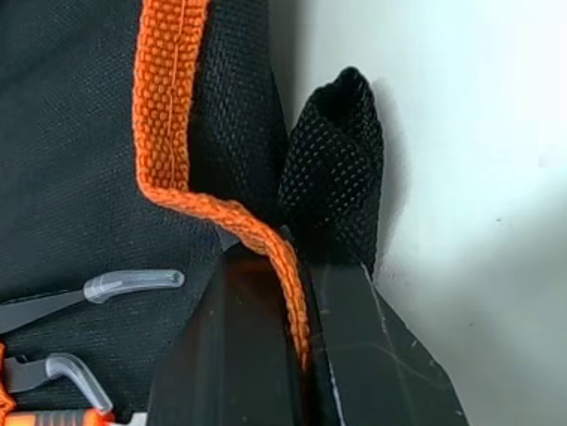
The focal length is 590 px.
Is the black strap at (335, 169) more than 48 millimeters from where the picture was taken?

yes

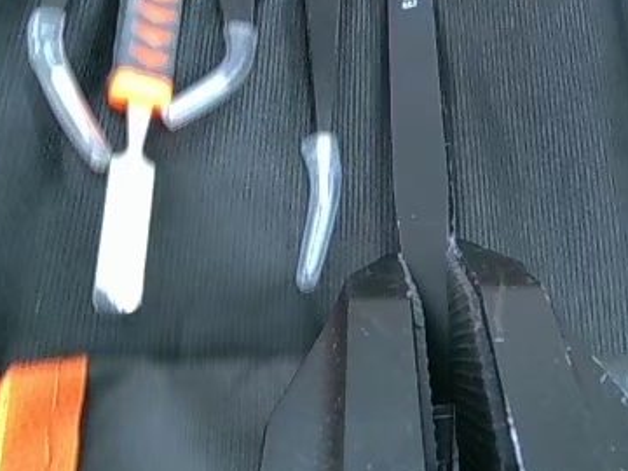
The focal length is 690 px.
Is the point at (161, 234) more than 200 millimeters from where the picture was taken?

no

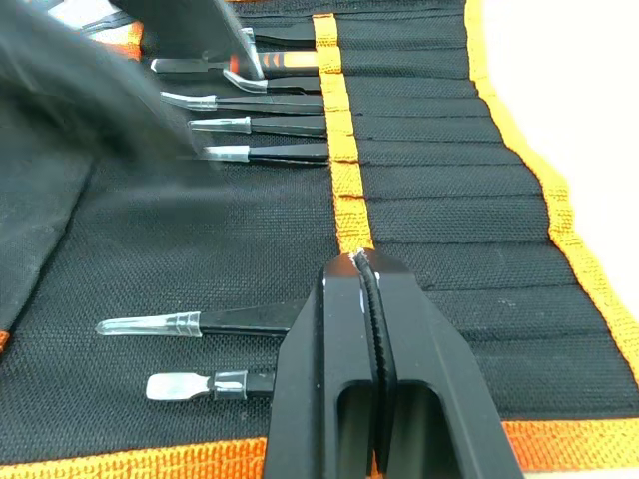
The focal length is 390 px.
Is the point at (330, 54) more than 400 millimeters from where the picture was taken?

no

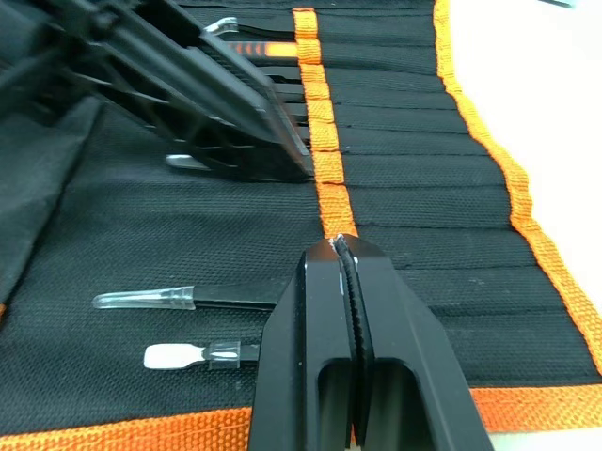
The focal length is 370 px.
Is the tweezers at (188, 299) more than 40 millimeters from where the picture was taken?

yes

